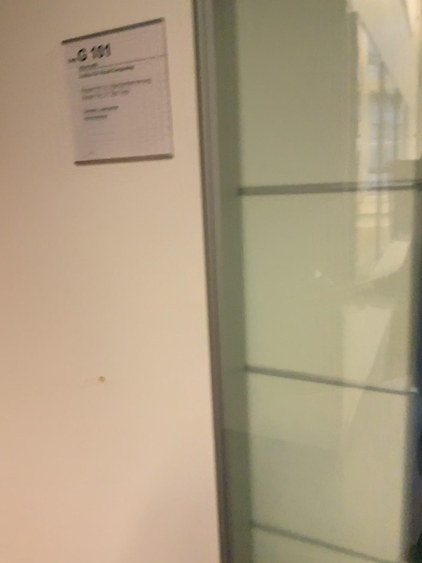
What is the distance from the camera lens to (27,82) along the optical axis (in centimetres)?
92

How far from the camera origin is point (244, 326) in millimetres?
890

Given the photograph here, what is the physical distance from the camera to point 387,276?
0.81 meters

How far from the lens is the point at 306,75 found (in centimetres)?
80

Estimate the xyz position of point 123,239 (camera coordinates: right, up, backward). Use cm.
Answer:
(-16, 8, -89)

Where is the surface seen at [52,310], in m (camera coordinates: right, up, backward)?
(-0.34, -0.06, -1.02)

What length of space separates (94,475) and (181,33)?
2.98 ft

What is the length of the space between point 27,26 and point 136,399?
75cm

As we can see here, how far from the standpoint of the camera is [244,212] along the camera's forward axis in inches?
34.4

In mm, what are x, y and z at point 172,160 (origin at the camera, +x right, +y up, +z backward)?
(-66, 208, -820)

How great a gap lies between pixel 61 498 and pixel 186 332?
1.87 ft

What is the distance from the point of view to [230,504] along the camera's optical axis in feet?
3.18

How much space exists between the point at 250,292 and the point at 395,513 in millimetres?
490

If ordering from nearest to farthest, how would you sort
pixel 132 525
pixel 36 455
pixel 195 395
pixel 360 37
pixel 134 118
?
pixel 360 37, pixel 134 118, pixel 195 395, pixel 132 525, pixel 36 455

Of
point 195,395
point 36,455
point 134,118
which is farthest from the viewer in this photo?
point 36,455

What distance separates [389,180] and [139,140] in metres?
0.43

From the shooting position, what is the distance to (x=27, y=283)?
1.03 m

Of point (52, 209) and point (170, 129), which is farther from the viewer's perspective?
point (52, 209)

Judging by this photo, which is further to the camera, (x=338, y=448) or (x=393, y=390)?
(x=338, y=448)

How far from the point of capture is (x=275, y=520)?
102 cm

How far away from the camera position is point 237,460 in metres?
0.96

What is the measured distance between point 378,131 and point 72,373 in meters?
0.76
